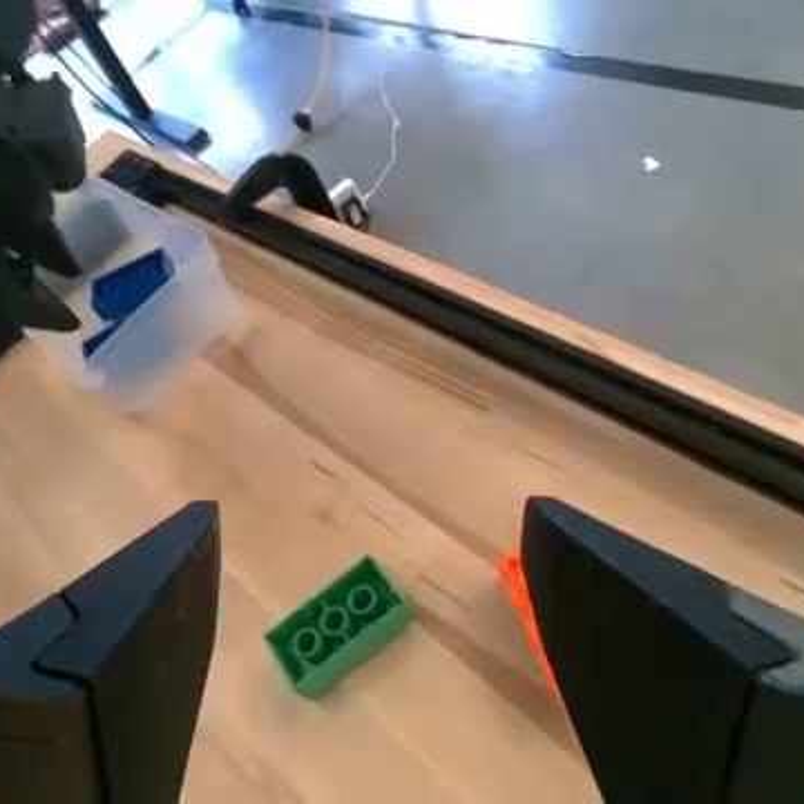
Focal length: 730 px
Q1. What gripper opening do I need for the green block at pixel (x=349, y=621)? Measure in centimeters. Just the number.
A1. 3.6

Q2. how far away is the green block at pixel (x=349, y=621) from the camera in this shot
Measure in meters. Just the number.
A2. 0.335

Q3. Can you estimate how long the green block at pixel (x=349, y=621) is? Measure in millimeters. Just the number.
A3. 64

